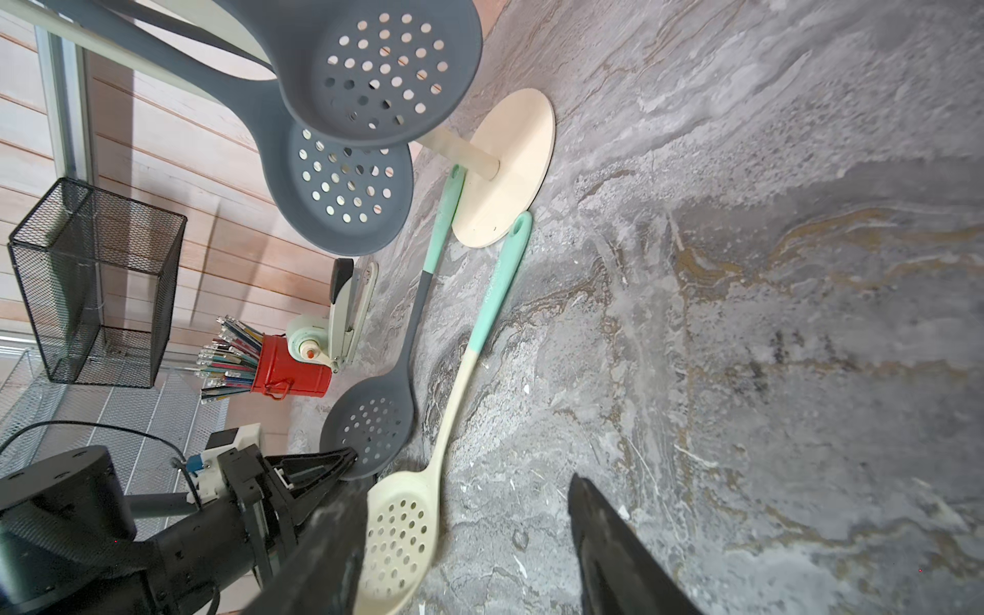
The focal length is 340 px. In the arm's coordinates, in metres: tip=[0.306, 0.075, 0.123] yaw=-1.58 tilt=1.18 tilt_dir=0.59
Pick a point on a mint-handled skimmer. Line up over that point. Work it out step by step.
Mint-handled skimmer: pixel (405, 496)
Going straight down, the gripper lands at: (671, 486)
Gap right in the image ~ -0.230 m
Gap up in the image ~ -0.018 m
Image right, in the arm's axes = (cos(yaw), sin(yaw)) = (cos(-1.58), sin(-1.58)) = (-0.009, -1.000)
Image up, in the arm's axes = (-sin(yaw), cos(yaw)) = (1.000, -0.009)
Move = gap right * image right + gap up * image up = -0.230 * (-0.009, -1.000) + (-0.018) * (1.000, -0.009) = (-0.016, 0.230) m
Target = tip + move = (0.306, 0.075) + (-0.016, 0.230) = (0.290, 0.305) m
Length of the move = sqrt((-0.016)**2 + 0.230**2) = 0.231 m
Lined up before moving (within 0.02 m)? 0.231 >= 0.02, so no
